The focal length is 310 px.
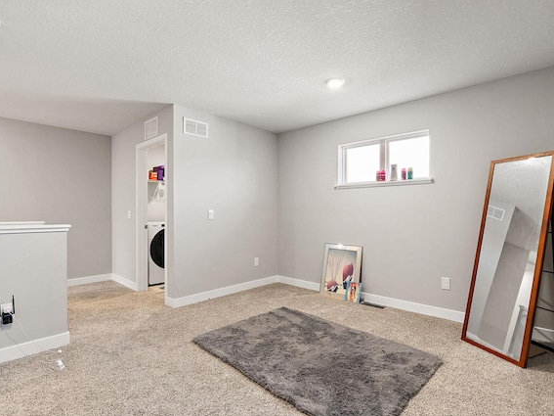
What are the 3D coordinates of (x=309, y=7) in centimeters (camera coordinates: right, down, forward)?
(20, -124, 190)

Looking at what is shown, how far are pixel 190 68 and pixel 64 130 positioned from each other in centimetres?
322

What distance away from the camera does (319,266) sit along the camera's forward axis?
174 inches

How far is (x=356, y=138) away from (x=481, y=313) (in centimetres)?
237

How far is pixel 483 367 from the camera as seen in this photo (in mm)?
2229

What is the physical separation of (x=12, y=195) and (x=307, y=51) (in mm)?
4428

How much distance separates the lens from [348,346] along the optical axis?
2.54m

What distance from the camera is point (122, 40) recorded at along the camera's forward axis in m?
2.23

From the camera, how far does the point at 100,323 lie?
10.1ft

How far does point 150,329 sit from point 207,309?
2.33ft

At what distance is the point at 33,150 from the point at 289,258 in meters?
4.09

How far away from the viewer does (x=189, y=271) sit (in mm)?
3752

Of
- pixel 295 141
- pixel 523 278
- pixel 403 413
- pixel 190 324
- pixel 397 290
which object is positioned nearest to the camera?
pixel 403 413

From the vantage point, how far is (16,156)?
4.23 metres

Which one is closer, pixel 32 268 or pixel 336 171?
pixel 32 268

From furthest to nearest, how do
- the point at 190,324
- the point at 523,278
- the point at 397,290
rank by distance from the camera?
the point at 397,290
the point at 190,324
the point at 523,278

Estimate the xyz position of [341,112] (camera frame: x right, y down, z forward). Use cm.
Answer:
(82, -121, 390)

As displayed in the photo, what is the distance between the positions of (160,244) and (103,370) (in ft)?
8.77

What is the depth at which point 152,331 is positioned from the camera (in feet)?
9.46

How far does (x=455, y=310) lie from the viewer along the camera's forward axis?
320 centimetres

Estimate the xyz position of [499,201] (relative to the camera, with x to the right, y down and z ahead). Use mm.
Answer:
(1950, -60, 2711)

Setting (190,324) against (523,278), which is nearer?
(523,278)
